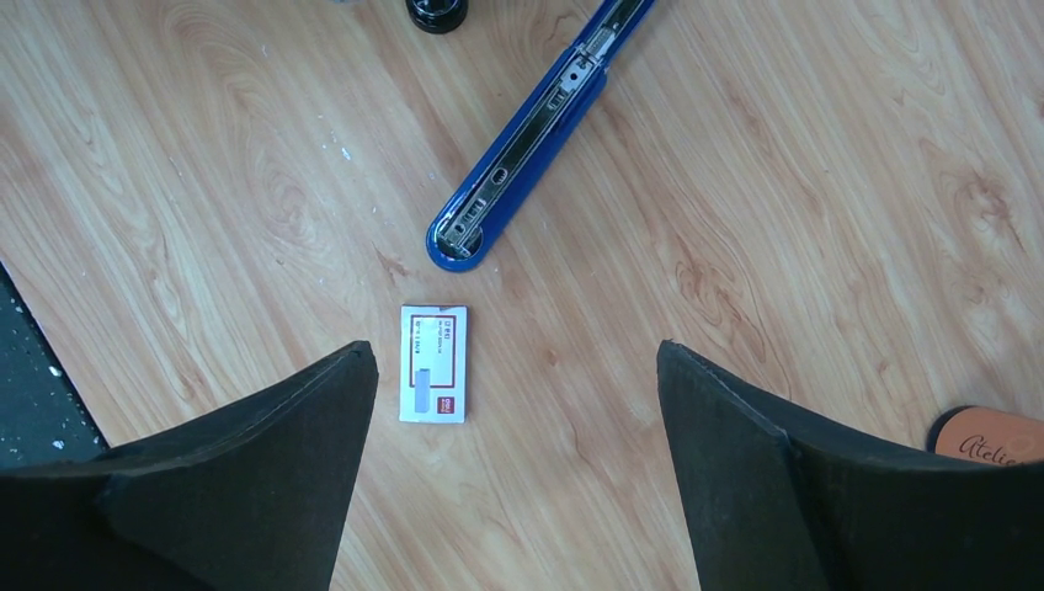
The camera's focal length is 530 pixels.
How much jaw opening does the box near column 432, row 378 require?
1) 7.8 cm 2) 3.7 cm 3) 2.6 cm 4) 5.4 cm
2)
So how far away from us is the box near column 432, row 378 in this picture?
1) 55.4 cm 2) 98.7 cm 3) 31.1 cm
3)
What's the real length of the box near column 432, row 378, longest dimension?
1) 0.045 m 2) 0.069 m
2)
